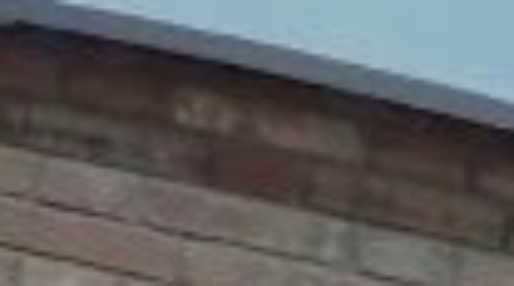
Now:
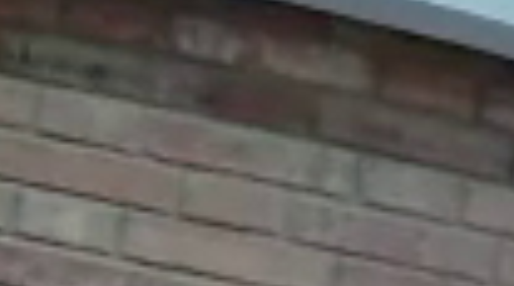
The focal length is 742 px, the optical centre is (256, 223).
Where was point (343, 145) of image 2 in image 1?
[337, 215]
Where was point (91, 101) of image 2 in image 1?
[90, 170]
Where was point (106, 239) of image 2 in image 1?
out of view
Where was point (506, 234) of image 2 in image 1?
out of view
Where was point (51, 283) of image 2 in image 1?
out of view
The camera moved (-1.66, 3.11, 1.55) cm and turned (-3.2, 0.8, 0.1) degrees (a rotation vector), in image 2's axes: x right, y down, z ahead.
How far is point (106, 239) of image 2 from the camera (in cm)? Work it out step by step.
Match in image 1: out of view, so can't triangulate
Estimated depth ~ 80.9 cm
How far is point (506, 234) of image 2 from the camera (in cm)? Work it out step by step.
Match in image 1: out of view, so can't triangulate
Estimated depth ~ 83.0 cm
